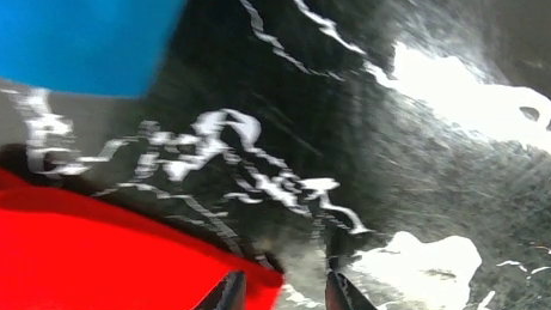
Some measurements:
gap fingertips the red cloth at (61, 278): 0.08 meters
